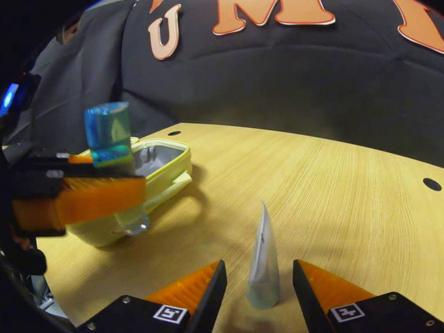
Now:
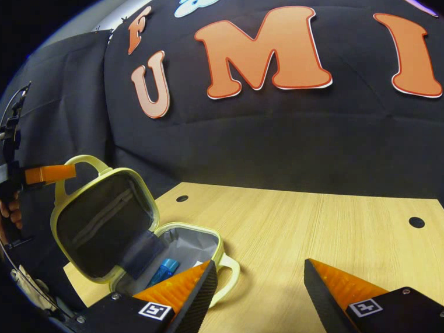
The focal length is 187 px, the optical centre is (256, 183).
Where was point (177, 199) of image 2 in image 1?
[169, 134]
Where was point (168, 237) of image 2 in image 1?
[145, 155]
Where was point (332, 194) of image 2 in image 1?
[335, 140]
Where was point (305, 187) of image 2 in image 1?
[304, 128]
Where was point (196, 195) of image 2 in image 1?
[189, 131]
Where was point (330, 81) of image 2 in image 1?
[333, 20]
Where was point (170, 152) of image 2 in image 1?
[171, 92]
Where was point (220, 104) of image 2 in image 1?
[223, 40]
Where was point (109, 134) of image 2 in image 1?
[118, 78]
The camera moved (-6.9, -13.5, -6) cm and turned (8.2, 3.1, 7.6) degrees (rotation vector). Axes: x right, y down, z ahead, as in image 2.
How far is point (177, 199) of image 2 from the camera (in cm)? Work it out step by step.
In image 1: (169, 134)
Lens distortion: too large to triangulate
Depth by eye ≈ 70.6 cm
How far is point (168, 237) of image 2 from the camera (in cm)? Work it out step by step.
In image 1: (145, 155)
Lens distortion: too large to triangulate
Depth by eye ≈ 44.8 cm
